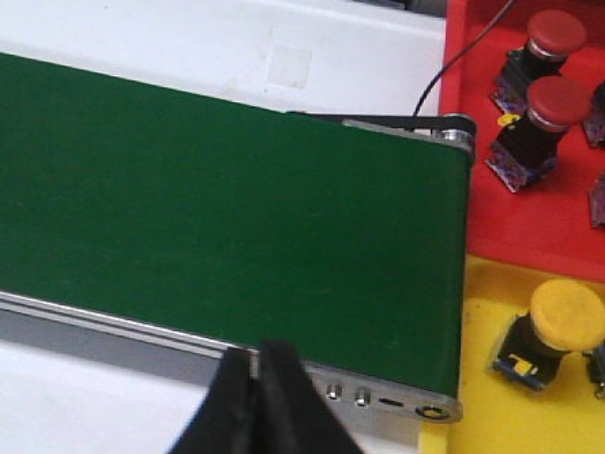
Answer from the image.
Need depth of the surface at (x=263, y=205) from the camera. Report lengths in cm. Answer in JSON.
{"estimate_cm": 36.4}
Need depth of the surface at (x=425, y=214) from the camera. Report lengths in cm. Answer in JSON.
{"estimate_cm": 37.2}
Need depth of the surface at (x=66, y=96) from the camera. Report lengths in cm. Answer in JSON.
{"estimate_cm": 38.5}
